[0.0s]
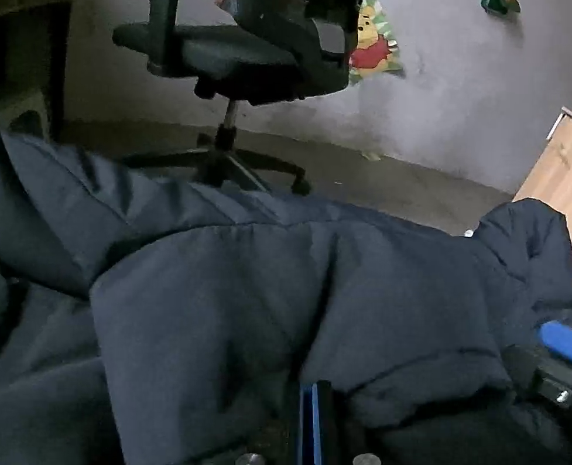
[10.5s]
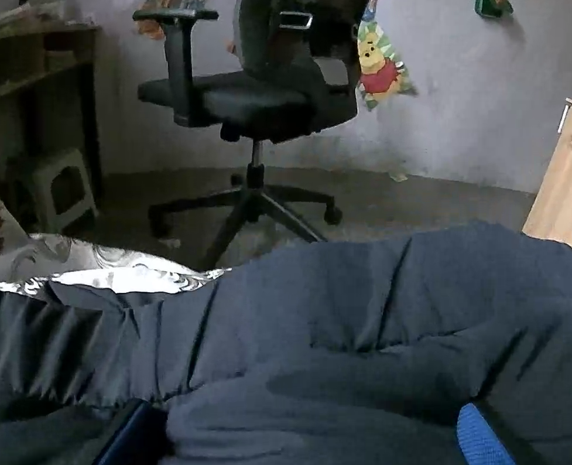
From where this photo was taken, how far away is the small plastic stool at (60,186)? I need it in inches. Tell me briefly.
I'd estimate 41.5 inches.

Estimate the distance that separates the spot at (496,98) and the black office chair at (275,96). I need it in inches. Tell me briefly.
approx 64.0 inches

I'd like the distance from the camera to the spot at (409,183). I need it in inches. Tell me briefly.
The camera is 70.6 inches from the spot at (409,183).

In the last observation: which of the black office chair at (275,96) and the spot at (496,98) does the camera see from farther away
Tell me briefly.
The spot at (496,98) is the more distant one.

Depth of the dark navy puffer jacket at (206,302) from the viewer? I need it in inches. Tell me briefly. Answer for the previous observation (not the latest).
Maybe 4.3 inches.

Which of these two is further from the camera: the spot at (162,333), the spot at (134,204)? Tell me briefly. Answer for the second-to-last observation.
The spot at (134,204), by depth.

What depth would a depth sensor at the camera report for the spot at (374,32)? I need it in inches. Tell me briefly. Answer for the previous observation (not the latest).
Close to 55.8 inches.

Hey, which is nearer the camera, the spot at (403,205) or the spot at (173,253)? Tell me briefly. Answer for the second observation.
I'd say the spot at (173,253).

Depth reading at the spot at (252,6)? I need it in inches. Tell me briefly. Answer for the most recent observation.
The camera is 23.0 inches from the spot at (252,6).

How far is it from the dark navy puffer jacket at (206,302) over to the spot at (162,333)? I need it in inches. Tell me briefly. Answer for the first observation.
I get 0.7 inches.

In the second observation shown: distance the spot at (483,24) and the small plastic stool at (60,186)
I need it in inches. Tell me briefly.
It comes to 81.0 inches.

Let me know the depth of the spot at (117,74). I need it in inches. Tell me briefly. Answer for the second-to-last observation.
Looks like 50.4 inches.

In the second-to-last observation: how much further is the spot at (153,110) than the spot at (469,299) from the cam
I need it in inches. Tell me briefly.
Around 50.7 inches deeper.

